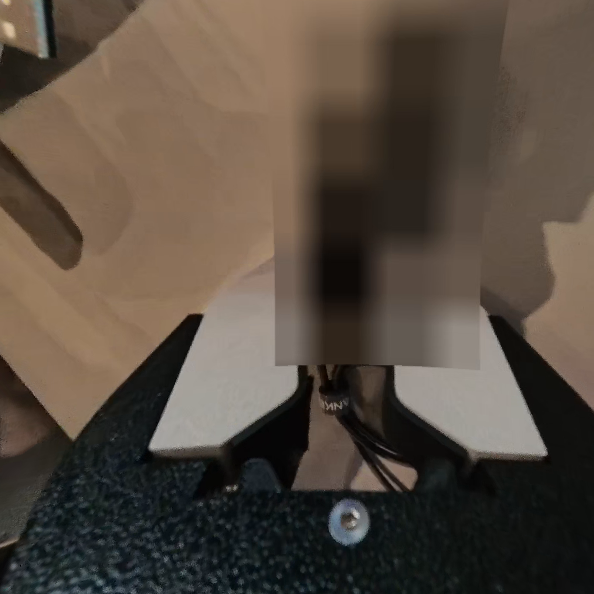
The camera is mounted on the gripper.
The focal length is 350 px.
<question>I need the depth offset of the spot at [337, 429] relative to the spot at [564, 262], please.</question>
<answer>8.4 cm</answer>
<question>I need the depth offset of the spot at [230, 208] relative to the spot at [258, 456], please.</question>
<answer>9.0 cm</answer>
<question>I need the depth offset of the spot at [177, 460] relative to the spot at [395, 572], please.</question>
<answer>2.1 cm</answer>
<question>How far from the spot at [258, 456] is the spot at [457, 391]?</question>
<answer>4.2 cm</answer>
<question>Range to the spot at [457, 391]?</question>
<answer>7.1 cm</answer>
